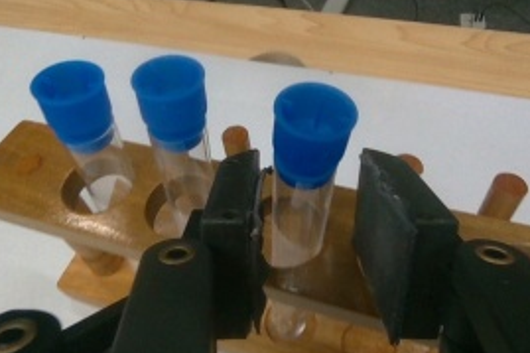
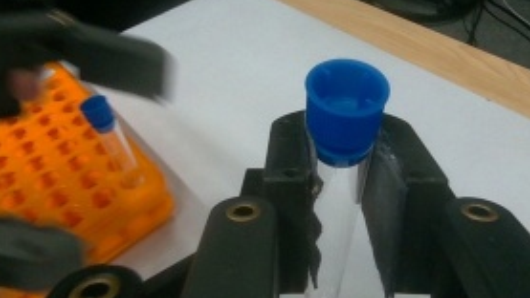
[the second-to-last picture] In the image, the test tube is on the left.
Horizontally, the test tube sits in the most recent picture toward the left.
